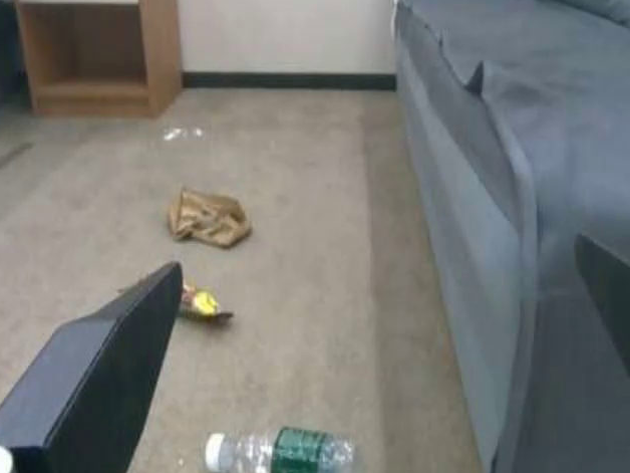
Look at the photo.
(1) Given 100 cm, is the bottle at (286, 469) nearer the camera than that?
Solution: yes
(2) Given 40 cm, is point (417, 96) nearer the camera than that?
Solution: no
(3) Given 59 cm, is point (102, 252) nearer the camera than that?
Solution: no
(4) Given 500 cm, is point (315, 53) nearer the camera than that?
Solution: yes
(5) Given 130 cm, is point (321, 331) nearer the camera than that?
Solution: yes
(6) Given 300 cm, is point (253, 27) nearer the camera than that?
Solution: yes
